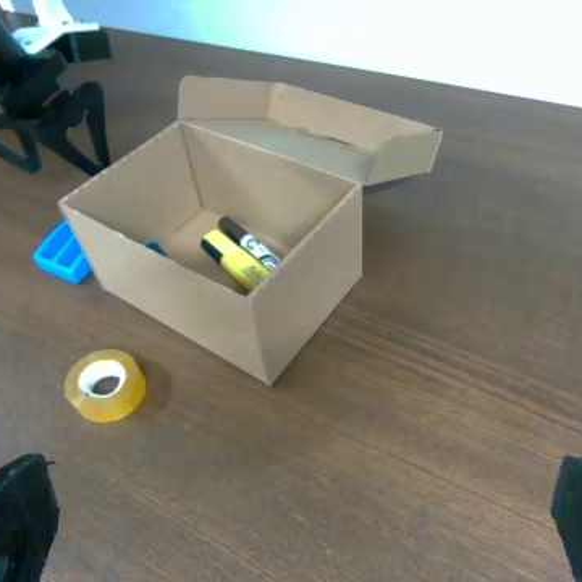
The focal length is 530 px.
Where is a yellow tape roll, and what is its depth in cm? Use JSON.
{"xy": [104, 406], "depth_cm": 38.1}
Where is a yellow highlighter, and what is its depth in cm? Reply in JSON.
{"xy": [225, 251], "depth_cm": 47.8}
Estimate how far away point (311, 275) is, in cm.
37.7
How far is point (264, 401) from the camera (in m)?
0.39
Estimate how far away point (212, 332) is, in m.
0.40
